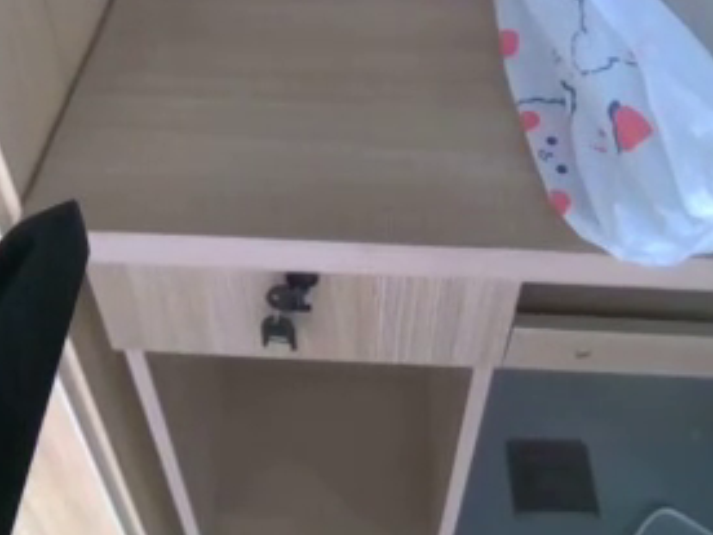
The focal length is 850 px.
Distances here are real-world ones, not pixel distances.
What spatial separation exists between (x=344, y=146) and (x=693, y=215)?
23.0 centimetres

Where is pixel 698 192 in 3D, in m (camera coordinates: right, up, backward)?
(0.167, 0.036, -0.422)

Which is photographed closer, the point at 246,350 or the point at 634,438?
the point at 246,350

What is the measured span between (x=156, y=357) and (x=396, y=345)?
204mm

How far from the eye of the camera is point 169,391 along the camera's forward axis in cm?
72.5

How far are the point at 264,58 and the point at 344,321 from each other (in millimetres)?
203

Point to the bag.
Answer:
(672, 14)

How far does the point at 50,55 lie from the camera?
0.556 m

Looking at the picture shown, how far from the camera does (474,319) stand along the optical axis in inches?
22.84

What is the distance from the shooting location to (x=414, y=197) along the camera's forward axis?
54.0cm

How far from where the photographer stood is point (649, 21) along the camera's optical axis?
45.7cm

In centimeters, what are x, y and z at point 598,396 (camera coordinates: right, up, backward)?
(33.4, -18.0, -119.7)

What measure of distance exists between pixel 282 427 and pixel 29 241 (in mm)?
958

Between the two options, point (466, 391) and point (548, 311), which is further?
point (466, 391)

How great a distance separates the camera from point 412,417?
1065mm

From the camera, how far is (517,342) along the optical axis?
604mm

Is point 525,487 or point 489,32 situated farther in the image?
point 525,487

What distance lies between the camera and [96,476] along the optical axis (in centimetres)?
74.7
